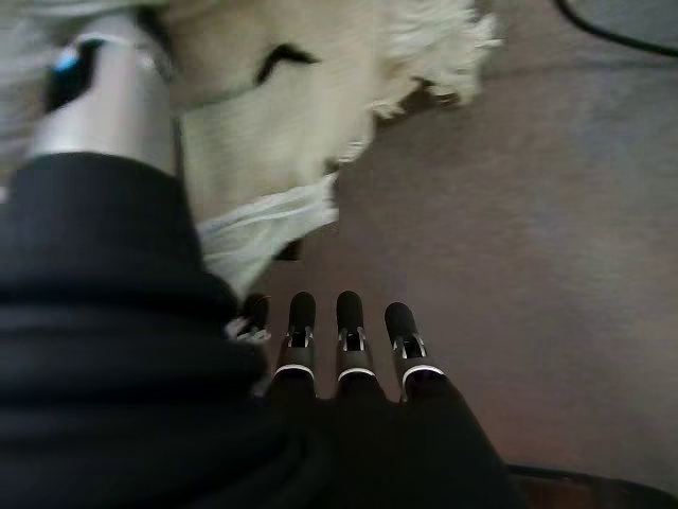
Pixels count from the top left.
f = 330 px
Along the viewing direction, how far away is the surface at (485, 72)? 7.8 inches
